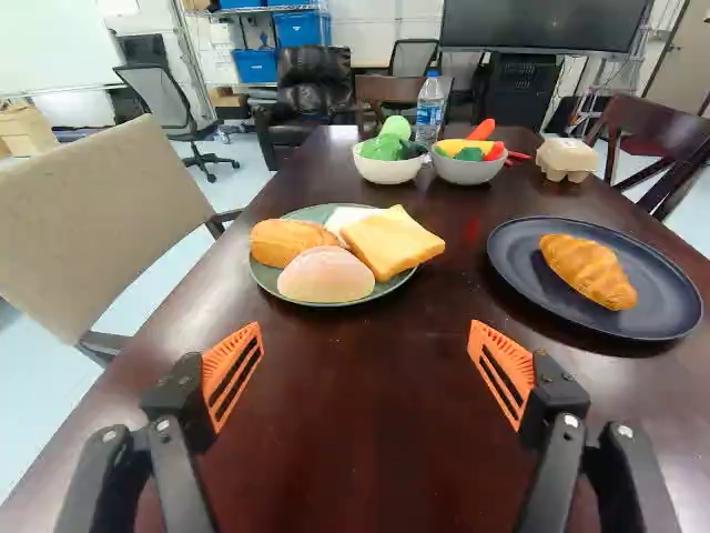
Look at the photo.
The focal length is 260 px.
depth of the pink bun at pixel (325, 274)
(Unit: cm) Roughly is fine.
~29 cm
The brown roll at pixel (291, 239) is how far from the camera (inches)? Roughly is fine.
~14 in
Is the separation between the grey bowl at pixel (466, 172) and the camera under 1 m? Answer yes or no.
Yes
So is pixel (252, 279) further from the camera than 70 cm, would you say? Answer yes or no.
No
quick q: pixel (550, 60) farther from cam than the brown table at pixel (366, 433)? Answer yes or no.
Yes
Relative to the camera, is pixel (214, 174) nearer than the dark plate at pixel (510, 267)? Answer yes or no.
No
